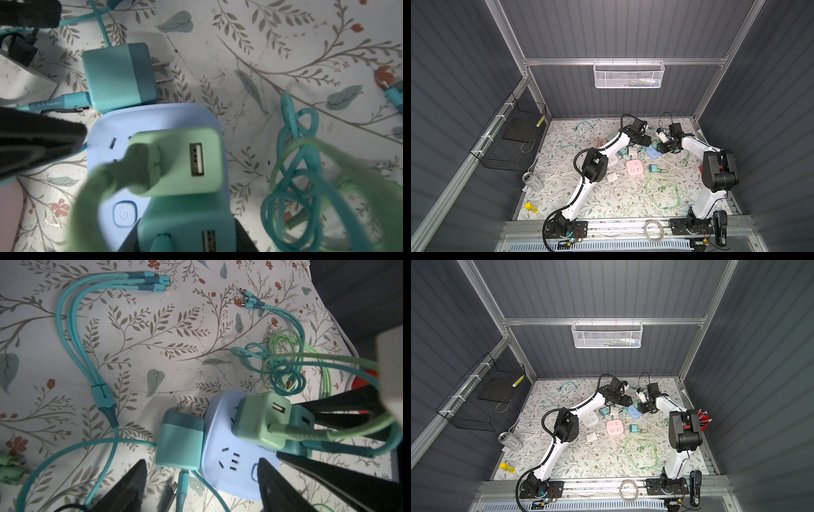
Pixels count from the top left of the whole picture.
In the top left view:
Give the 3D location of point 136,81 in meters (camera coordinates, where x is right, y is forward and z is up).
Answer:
(-0.045, 0.118, 0.029)

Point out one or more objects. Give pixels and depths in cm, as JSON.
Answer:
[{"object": "socket", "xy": [103, 156], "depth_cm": 11.8}]

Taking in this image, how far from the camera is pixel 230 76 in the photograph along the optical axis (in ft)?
0.490

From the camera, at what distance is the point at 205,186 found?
0.070 metres

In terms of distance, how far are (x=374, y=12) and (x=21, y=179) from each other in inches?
12.99

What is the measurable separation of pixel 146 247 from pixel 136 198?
5.5 cm

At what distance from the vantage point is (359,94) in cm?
15.0

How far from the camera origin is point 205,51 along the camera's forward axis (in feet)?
0.492

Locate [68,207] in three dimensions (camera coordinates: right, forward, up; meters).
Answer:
(-0.117, 0.144, -0.067)

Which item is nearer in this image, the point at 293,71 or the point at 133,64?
the point at 133,64

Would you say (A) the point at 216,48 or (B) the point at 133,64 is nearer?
(B) the point at 133,64

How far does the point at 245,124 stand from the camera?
0.148 metres

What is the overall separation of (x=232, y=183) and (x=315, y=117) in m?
0.083

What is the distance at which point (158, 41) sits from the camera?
15.0 centimetres

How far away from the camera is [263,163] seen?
147 millimetres

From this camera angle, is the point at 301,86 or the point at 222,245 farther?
the point at 301,86

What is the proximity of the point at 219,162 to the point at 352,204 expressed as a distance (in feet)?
0.471

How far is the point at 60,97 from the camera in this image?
11.0 centimetres
